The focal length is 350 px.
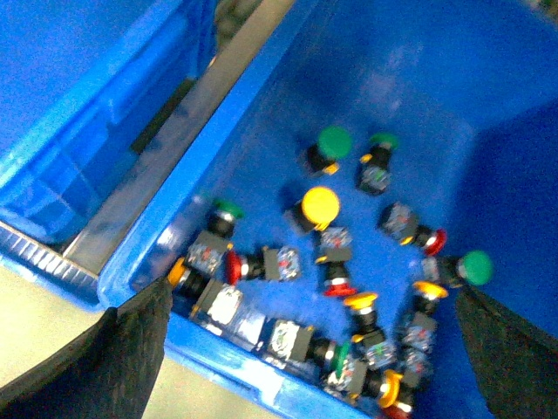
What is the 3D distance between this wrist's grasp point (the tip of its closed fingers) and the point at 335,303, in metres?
0.313

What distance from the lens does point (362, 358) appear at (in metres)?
0.379

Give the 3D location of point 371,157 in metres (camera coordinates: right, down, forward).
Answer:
(0.119, -0.071, 0.443)

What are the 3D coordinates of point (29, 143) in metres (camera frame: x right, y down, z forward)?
(-0.148, -0.041, 0.204)

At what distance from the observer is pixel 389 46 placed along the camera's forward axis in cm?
49.4

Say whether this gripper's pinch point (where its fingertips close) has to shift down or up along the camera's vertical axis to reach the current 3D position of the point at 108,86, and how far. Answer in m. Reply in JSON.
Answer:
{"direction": "up", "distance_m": 0.109}

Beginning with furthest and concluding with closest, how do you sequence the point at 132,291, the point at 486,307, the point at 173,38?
1. the point at 173,38
2. the point at 132,291
3. the point at 486,307

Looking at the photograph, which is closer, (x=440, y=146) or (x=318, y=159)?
(x=318, y=159)

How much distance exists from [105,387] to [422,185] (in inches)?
19.11

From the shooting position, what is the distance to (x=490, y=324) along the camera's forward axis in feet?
0.288

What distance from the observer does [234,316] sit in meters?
0.363

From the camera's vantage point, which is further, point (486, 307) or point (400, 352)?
point (400, 352)

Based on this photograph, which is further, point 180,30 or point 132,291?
point 180,30

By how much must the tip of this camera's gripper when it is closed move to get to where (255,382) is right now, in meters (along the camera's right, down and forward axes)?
(-0.023, 0.079, 0.104)

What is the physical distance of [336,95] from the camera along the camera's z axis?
48.7 cm

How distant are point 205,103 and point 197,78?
0.033m

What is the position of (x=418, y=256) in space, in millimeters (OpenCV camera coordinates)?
(181, 55, 448)

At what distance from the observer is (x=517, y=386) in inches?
3.16

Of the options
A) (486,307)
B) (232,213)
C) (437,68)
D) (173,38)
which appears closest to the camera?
(486,307)

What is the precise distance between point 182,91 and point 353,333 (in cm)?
34.8

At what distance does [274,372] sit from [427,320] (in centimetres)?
26.0

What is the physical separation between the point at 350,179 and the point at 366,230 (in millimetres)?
70

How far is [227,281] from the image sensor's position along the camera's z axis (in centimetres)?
36.1

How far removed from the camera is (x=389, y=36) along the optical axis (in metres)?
0.481

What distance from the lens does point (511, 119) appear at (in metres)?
0.498

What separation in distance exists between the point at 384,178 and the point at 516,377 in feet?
1.223

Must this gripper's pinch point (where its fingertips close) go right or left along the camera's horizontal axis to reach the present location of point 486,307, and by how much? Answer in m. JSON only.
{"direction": "right", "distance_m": 0.046}
